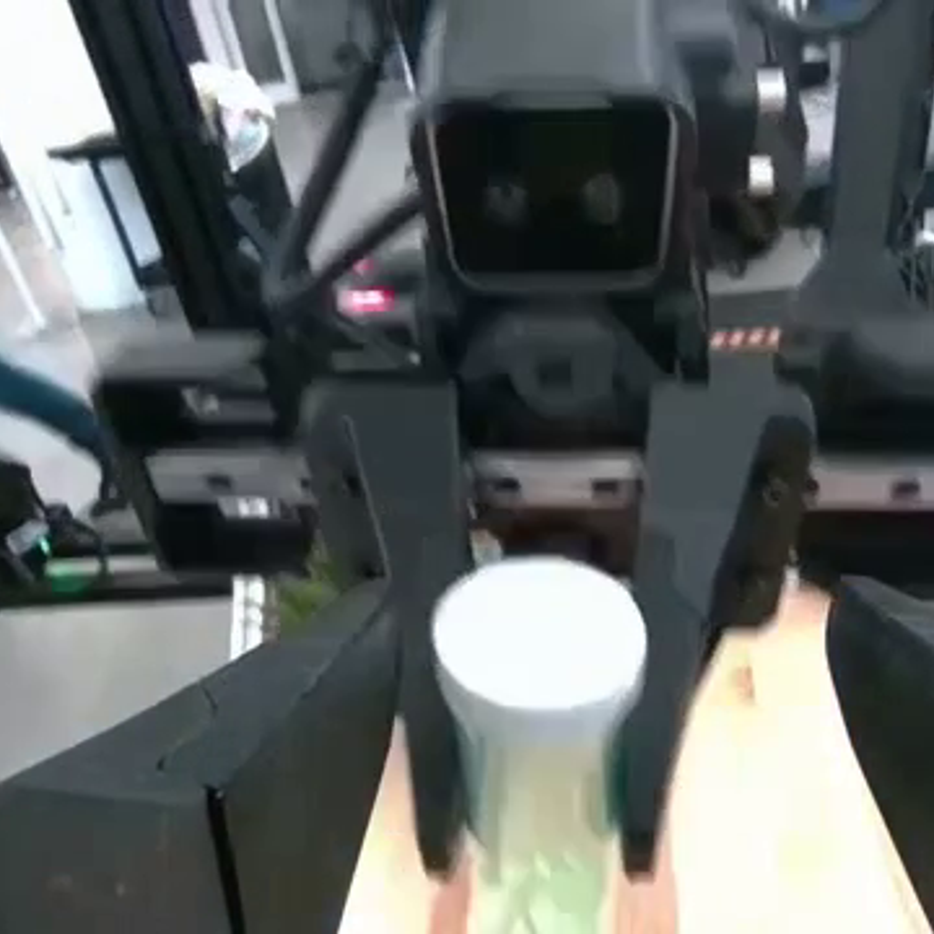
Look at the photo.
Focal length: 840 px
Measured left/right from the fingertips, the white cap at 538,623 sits 0.4 inches to the left.
